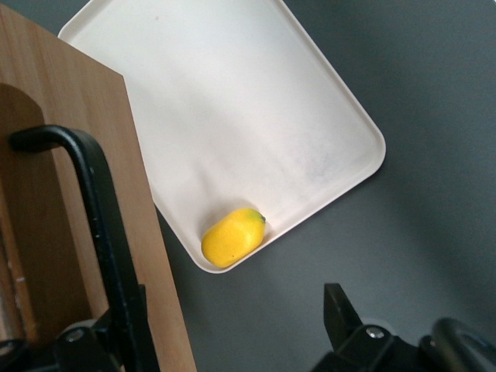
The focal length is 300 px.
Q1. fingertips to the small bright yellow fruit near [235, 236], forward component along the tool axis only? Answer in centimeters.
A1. About 17.0 centimeters.

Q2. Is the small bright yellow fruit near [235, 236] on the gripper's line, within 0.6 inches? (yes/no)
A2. No.

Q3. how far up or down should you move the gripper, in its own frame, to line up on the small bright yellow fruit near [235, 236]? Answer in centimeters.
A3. Down by 2.4 centimeters.

